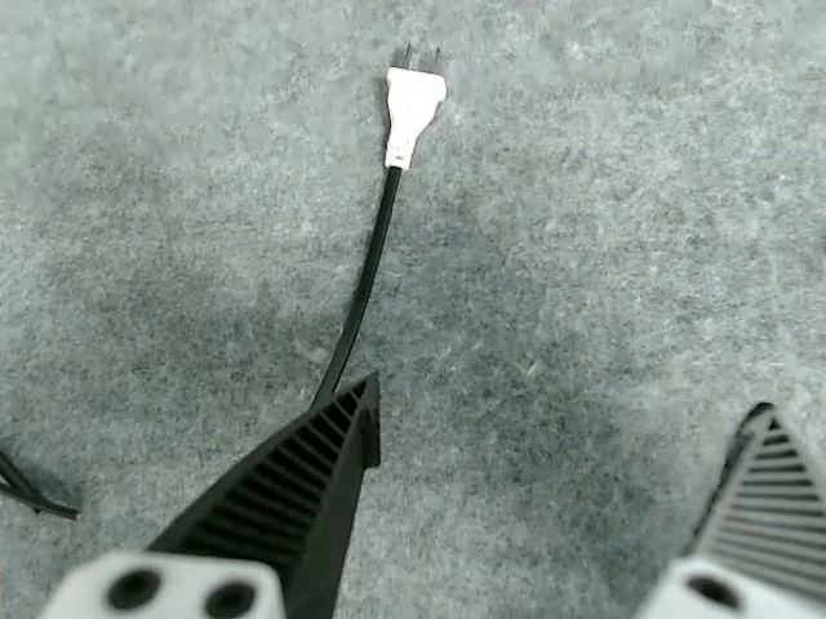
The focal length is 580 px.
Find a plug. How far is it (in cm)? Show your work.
Location: (417, 93)
Opposite edges: (389, 107), (435, 108)
Span in the image = sqrt((435 - 389)^2 + (108 - 107)^2) = 46 px
Actual span ≈ 1.9 cm
Depth = focal length * actual span / span in the image = 580 * 1.9 / 46 = 24.0 cm
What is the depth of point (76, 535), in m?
0.219
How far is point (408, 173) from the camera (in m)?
0.238
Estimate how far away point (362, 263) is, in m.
0.230
